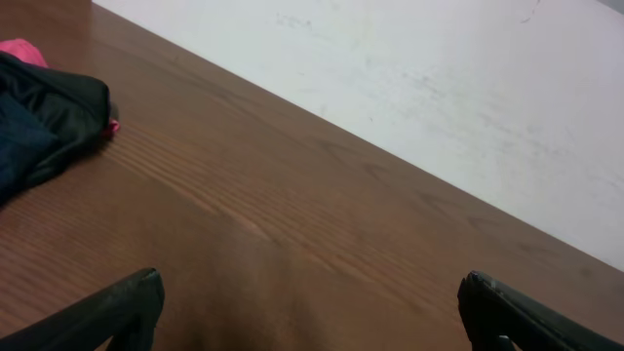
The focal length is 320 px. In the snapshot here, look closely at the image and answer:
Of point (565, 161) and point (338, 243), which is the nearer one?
point (338, 243)

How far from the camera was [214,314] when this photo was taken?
246mm

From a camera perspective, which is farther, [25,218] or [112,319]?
[25,218]

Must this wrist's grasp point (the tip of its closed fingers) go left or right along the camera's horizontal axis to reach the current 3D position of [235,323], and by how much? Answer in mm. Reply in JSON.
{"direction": "left", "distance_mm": 61}

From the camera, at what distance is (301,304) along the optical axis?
0.28 meters

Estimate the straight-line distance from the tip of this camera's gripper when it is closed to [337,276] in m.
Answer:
0.24

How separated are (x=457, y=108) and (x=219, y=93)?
0.42 m

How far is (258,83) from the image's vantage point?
2.033ft

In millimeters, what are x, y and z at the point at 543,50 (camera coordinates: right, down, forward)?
(361, -198, 495)

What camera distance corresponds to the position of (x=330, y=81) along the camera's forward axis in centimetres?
58.9

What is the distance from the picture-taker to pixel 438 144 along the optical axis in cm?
60.1

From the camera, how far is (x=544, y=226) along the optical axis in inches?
25.02

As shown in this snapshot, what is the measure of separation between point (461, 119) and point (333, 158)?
25.1 centimetres

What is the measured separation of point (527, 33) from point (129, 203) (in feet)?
1.95

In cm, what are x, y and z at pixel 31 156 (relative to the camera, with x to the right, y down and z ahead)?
(-22.8, -1.6, 25.3)

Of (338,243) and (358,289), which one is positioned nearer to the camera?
(358,289)

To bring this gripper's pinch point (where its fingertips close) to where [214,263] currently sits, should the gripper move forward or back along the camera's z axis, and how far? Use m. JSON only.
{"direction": "forward", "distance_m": 0.186}

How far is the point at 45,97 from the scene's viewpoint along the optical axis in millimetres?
298

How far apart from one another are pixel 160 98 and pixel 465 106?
49.9cm

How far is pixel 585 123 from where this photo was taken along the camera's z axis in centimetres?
53.1

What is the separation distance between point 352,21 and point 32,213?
1.635 ft

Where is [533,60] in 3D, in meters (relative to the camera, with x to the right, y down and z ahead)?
(0.353, -0.185, 0.505)

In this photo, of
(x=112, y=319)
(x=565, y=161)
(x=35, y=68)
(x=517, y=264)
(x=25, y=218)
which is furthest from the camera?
(x=565, y=161)

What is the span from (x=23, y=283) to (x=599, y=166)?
2.589ft

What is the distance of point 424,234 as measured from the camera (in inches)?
17.94

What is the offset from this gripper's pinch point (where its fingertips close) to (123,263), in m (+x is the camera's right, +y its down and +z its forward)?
(-0.150, 0.035, 0.152)

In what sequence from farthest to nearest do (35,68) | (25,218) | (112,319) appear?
1. (35,68)
2. (25,218)
3. (112,319)
